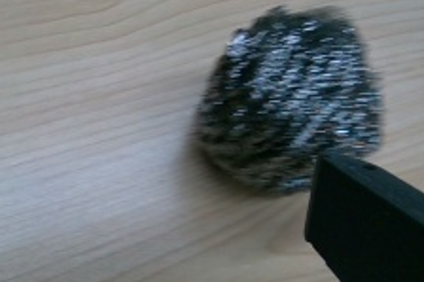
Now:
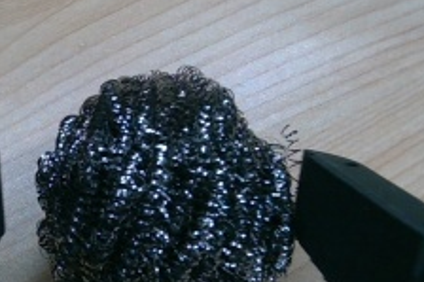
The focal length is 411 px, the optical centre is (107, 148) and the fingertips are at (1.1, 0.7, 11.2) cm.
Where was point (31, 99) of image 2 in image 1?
[165, 46]
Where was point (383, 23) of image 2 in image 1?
out of view
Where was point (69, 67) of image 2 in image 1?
[194, 30]
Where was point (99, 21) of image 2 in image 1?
[217, 4]
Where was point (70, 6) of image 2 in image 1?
out of view
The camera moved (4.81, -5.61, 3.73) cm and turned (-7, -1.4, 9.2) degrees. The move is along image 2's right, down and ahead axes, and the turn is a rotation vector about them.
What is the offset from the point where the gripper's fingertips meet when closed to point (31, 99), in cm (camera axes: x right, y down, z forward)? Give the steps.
Same point in image 1: (165, 46)
Lens distortion: small
With the camera's turn undone = (165, 46) rotated by (7, 1.4, -9.2) degrees = (156, -19)
Disparity in x = 156 - 31 = 125 px
Pixels from centre = 156 - 107 = 49 px
Depth = (focal length * move right - pixels from centre * move ahead) / disparity = (411 * 4.81 - 49 * 3.73) / 125 = (1976.91 - 182.77) / 125 = 1794.14 / 125 = 14.4 cm
Right of the camera = (x - centre x) * depth / focal length = (31 - 107) * 14.4 / 411 = -2.7 cm
Down from the camera = (y - centre y) * depth / focal length = (99 - 148) * 14.4 / 411 = -1.7 cm
Offset = (right, down, depth) - fingertips = (-2.7, -1.7, 14.4) - (1.1, 0.7, 11.2) = (-3.8, -2.4, 3.2) cm
Between the fingers? no
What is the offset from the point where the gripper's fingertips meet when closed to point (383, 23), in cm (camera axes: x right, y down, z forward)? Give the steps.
Same point in image 1: out of view, so can't triangulate
Depth: about 14.9 cm
Right of the camera = (x - centre x) * depth / focal length = (383 - 107) * 14.9 / 411 = 10.0 cm
Down from the camera = (y - centre y) * depth / focal length = (23 - 148) * 14.9 / 411 = -4.5 cm
Offset = (right, down, depth) - fingertips = (10.0, -4.5, 14.9) - (1.1, 0.7, 11.2) = (8.9, -5.2, 3.7) cm
Between the fingers? no
